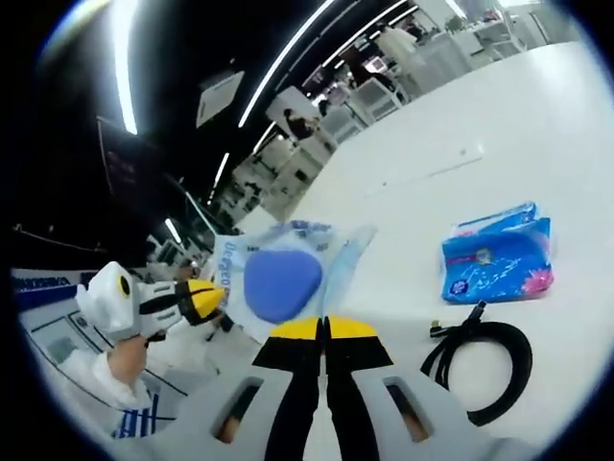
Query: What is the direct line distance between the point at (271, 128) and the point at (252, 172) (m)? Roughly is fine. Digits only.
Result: 1.20
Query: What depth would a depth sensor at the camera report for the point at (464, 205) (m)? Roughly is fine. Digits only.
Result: 0.23
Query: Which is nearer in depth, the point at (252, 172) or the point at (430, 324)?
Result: point at (430, 324)
